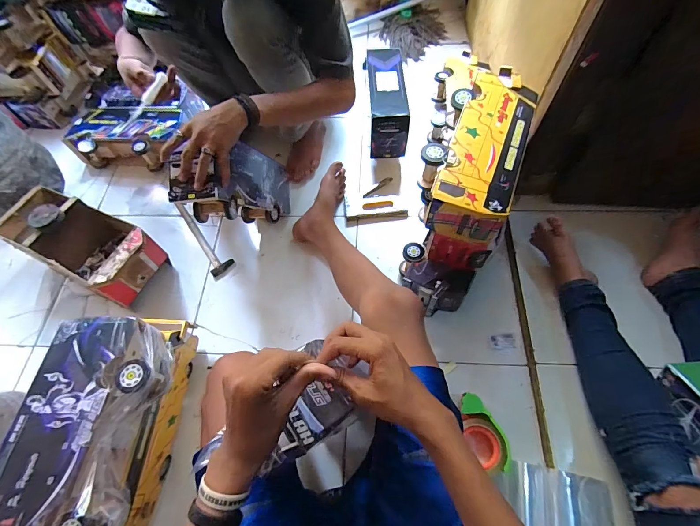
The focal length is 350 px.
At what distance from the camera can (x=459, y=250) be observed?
705 millimetres

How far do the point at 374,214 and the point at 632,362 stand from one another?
647 mm

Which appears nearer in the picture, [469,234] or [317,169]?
[469,234]

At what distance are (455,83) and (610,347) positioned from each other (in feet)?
2.72

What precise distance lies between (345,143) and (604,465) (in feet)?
3.30

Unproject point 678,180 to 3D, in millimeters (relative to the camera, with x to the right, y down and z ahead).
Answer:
(711, -178, 753)

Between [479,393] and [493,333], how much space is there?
0.14m

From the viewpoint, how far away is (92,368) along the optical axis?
0.55 m

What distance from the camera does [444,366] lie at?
77.1 cm

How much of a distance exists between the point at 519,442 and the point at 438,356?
0.726 ft

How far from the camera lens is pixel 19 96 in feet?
3.68

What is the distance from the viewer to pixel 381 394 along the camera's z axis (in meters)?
0.36

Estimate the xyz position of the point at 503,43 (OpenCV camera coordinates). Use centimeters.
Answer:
(43.1, -61.5, 97.7)

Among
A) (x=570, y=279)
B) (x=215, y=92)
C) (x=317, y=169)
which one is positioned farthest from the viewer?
(x=317, y=169)

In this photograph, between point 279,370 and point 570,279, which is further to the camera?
point 570,279

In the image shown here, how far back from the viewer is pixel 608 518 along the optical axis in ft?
2.02

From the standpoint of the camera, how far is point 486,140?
2.149 ft

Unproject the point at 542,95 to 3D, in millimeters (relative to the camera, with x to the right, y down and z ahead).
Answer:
(406, -353, 732)

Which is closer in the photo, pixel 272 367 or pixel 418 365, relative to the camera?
pixel 272 367

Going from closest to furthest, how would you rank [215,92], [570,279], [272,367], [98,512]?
[272,367]
[98,512]
[570,279]
[215,92]

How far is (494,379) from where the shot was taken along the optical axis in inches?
29.91

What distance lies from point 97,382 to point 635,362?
932mm

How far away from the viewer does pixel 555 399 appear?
71.5cm
